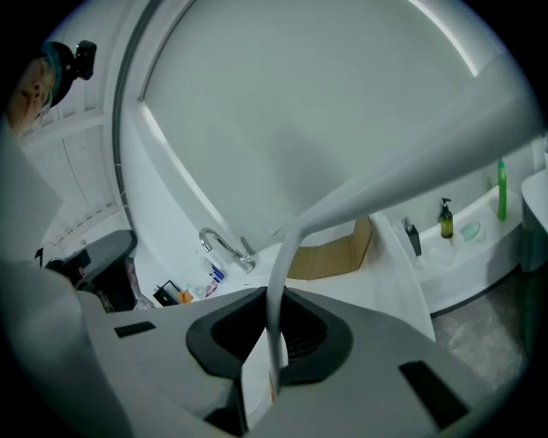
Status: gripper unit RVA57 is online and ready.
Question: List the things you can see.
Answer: Faucet, cardboard box, bottles, counter, person, gripper

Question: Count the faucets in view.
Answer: One faucet

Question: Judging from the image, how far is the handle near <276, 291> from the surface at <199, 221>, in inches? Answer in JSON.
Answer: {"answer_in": 32.5}

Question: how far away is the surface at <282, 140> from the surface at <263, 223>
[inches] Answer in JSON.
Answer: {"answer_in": 17.4}

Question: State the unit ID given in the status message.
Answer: RVA57

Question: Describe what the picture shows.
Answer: A fisheye view from a gripper shows a white counter with a metal faucet, an open cardboard box and some bottles, with a person wearing a head-mounted device at the upper left.

